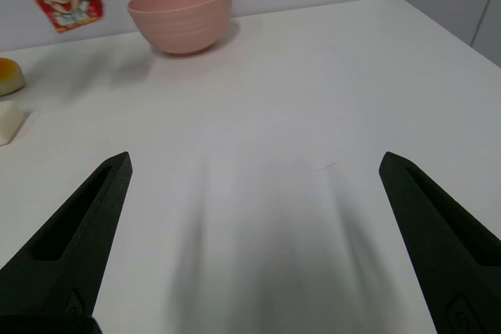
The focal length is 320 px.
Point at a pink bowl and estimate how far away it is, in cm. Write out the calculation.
Location: (180, 21)
Edge pixels: (136, 24), (228, 24)
Apparent size = 228 - 136 = 92 px
Real size ≈ 12.2 cm
Depth = focal length * real size / apparent size = 320 * 12.2 / 92 = 42.4 cm
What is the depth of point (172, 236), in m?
0.232
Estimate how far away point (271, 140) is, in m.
0.302
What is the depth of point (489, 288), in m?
0.075
